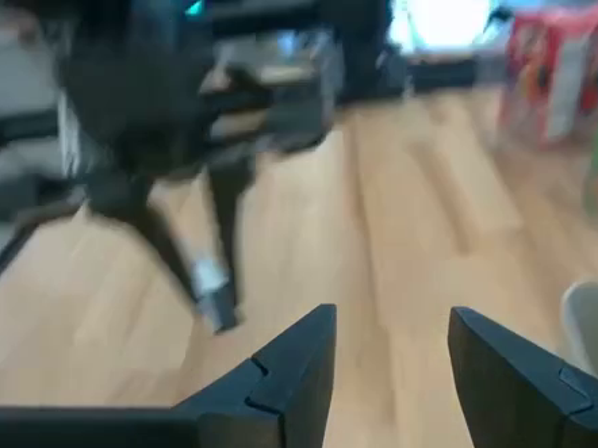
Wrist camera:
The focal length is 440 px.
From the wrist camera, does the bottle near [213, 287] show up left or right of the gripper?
Left
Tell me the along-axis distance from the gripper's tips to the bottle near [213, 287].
Approximately 5.4 inches
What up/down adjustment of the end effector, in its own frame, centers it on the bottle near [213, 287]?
Down by 2.2 inches
